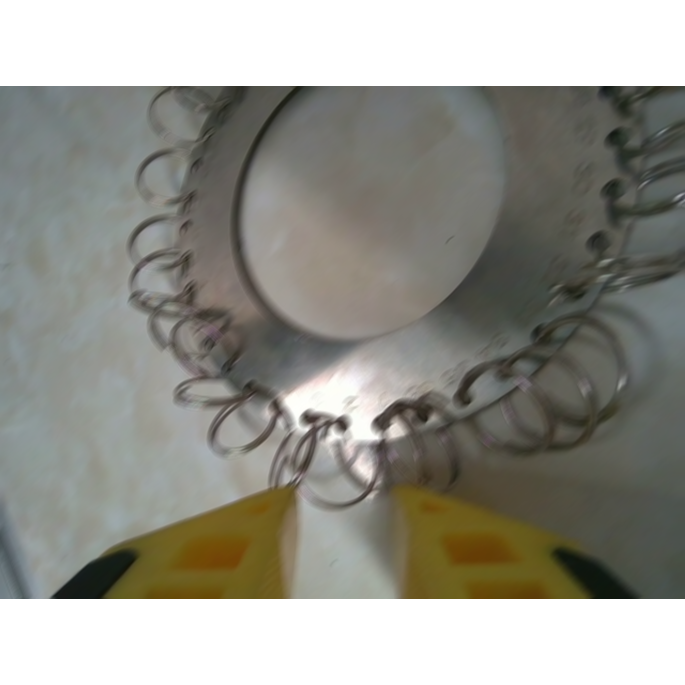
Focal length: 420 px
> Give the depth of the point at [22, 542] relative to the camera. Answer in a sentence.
The point at [22, 542] is at a depth of 192 millimetres.
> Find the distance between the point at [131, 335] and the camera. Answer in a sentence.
The estimated depth of the point at [131, 335] from the camera is 166 millimetres.
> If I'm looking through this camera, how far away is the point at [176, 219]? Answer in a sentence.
Along the camera's viewing axis, the point at [176, 219] is 159 millimetres out.
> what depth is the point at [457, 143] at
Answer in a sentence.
The camera sees the point at [457, 143] at a depth of 109 millimetres.
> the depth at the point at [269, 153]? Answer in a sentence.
The point at [269, 153] appears at a camera distance of 140 millimetres.
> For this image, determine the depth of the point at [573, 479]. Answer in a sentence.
The depth of the point at [573, 479] is 91 millimetres.
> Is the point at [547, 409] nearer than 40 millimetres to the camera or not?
No
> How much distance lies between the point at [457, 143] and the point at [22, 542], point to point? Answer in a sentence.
The 3D distance between the point at [457, 143] and the point at [22, 542] comes to 243 millimetres.
